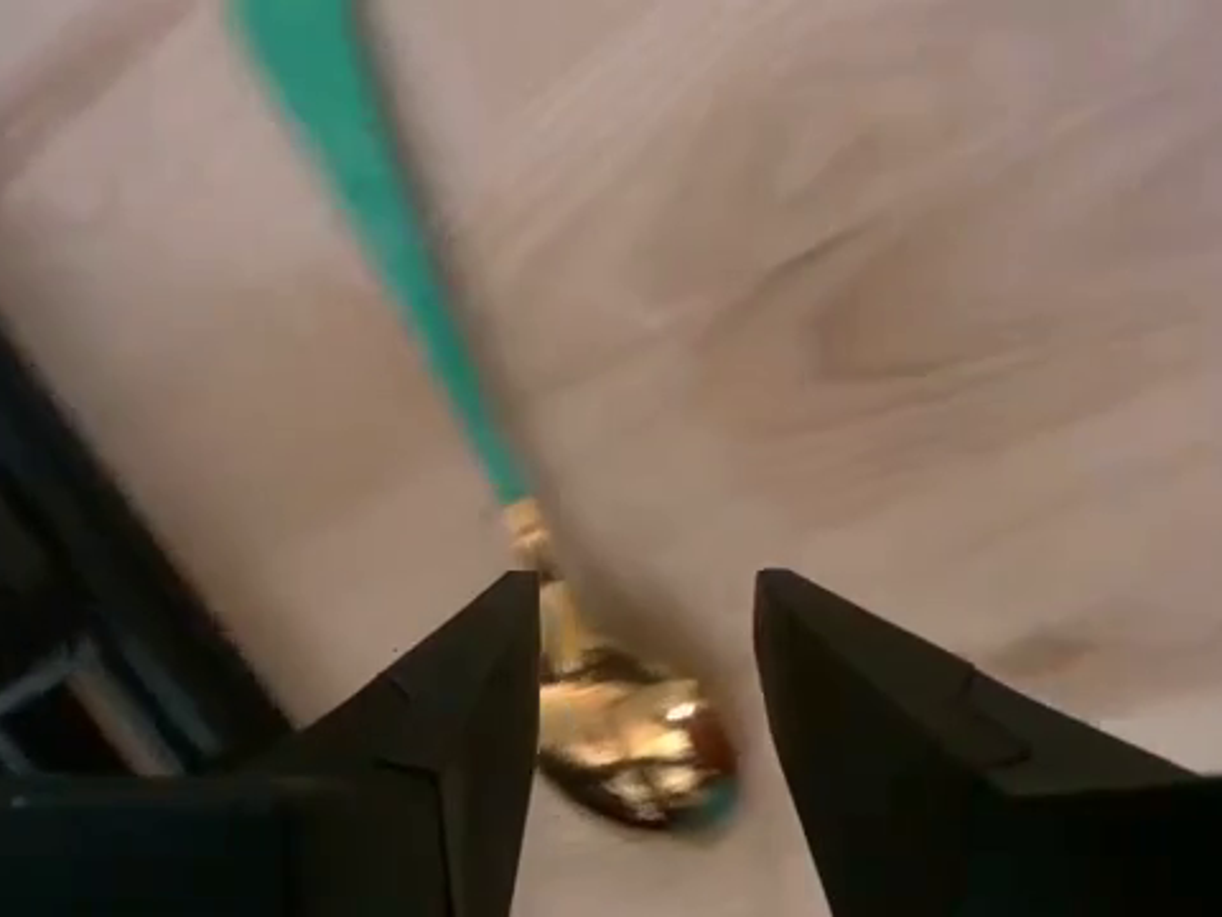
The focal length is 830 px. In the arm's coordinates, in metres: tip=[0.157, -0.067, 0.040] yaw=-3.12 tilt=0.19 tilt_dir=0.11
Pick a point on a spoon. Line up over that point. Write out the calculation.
Spoon: pixel (614, 734)
Spot straight below the gripper: (672, 468)
Error right in the picture ≈ -0.008 m
Error up in the picture ≈ -0.056 m
Picture right, in the arm's axes = (cos(yaw), sin(yaw)) = (cos(-3.12), sin(-3.12)) = (-1.000, -0.022)
Picture up, in the arm's axes = (-sin(yaw), cos(yaw)) = (0.022, -1.000)
Move = error right * picture right + error up * picture up = -0.008 * (-1.000, -0.022) + (-0.056) * (0.022, -1.000) = (0.007, 0.056) m
Target = tip + move = (0.157, -0.067) + (0.007, 0.056) = (0.164, -0.011) m
Distance to move = sqrt(0.007^2 + 0.056^2) = 0.056 m
Lined up to begin with (within 0.02 m)? 0.056 >= 0.02, so no
